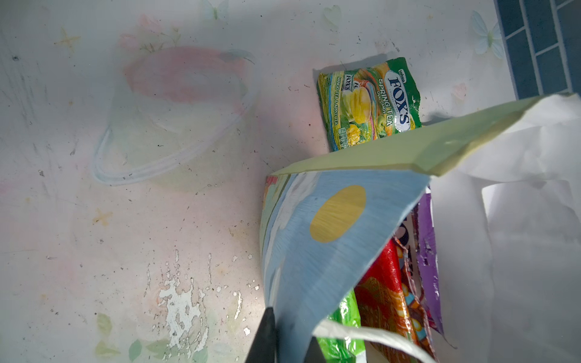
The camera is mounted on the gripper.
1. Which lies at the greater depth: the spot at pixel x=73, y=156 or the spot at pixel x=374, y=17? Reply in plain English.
The spot at pixel x=374, y=17 lies farther out.
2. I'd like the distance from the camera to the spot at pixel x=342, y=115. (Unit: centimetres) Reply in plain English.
The camera is 31.5 cm from the spot at pixel x=342, y=115.
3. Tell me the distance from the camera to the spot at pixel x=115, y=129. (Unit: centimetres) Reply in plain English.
27.6 cm from the camera.
